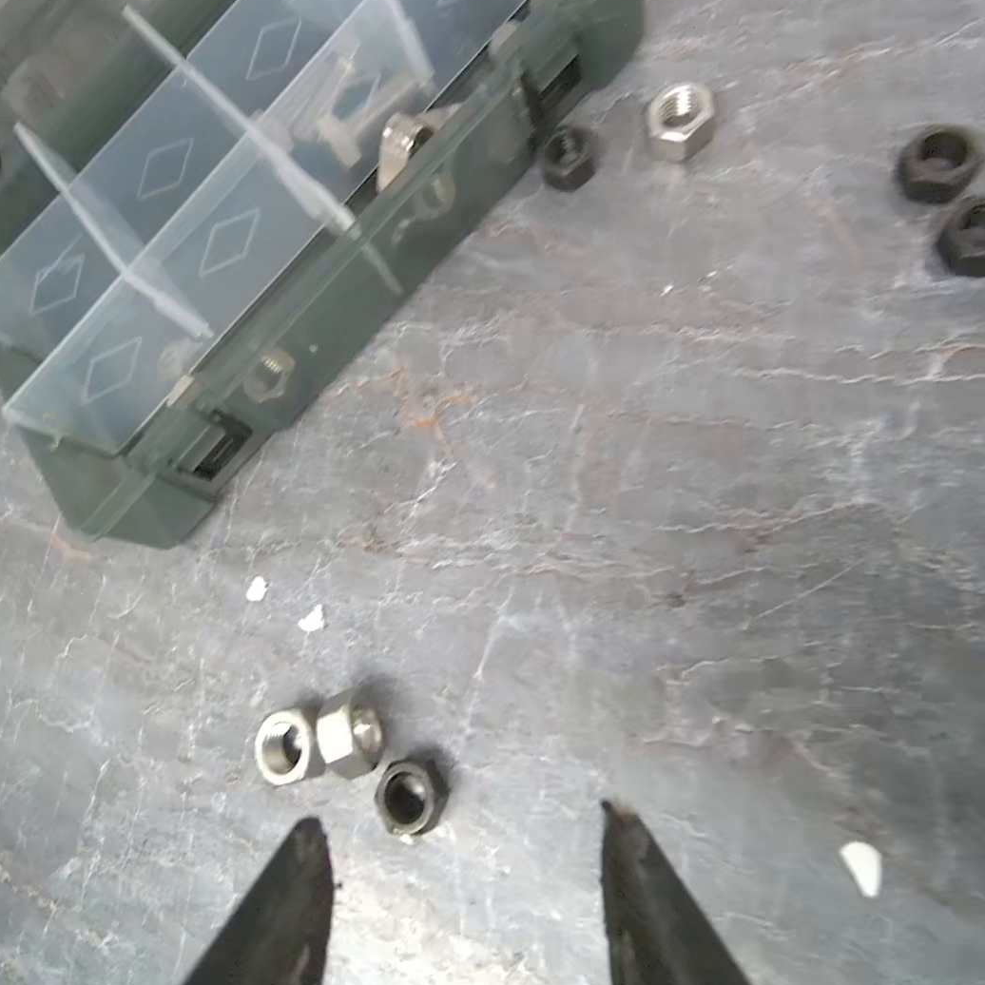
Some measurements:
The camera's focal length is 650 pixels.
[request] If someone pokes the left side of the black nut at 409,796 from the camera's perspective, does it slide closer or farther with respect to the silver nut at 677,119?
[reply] closer
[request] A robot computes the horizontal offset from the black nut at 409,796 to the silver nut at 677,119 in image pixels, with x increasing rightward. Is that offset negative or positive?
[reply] positive
